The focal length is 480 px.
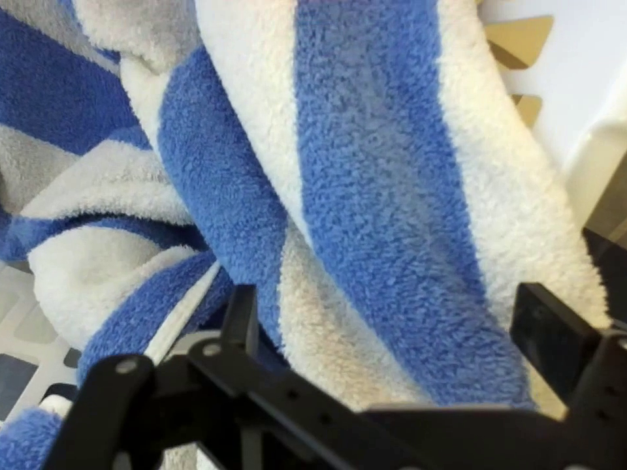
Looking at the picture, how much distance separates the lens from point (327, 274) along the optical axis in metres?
0.188

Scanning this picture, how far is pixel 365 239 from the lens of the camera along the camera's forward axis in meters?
0.168

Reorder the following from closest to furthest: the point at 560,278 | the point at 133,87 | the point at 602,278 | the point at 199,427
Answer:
the point at 199,427 < the point at 560,278 < the point at 133,87 < the point at 602,278

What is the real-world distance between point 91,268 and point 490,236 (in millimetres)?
177

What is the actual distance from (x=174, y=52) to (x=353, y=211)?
0.126 meters

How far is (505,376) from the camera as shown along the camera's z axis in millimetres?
161

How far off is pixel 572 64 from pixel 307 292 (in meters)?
0.132

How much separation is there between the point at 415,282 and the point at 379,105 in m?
0.066

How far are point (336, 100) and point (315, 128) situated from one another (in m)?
0.012

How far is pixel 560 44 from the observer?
0.638 ft

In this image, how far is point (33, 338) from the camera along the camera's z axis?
374 mm

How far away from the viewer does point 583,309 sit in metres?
0.160

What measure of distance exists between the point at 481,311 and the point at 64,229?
0.213 metres

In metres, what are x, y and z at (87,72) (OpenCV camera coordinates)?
(-0.159, -0.115, 0.334)

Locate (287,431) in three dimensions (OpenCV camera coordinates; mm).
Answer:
(-5, 35, 84)

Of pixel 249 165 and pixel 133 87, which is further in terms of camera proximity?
pixel 133 87

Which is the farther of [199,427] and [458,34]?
[458,34]

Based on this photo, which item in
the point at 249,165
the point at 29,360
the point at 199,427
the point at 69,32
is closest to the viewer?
the point at 199,427

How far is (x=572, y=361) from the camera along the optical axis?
13.1cm

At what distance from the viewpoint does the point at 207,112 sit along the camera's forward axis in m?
0.210

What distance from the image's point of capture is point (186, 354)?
0.366 ft

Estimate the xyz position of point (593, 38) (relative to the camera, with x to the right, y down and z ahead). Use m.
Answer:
(0.102, -0.072, 0.180)

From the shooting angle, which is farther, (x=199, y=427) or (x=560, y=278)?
(x=560, y=278)
